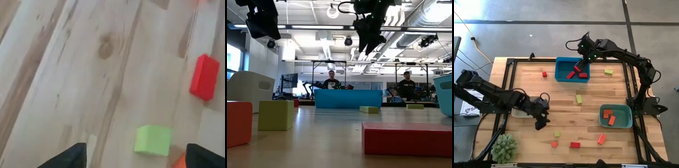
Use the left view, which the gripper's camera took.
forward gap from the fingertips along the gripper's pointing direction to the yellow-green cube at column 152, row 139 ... 0.14 m.
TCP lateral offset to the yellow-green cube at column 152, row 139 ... Right by 0.03 m.
